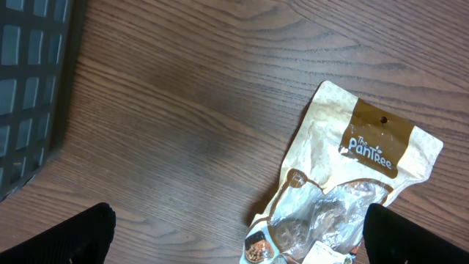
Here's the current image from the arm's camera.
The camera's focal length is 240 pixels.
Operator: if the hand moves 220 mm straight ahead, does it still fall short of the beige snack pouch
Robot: no
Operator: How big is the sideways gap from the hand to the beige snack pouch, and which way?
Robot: 130 mm right
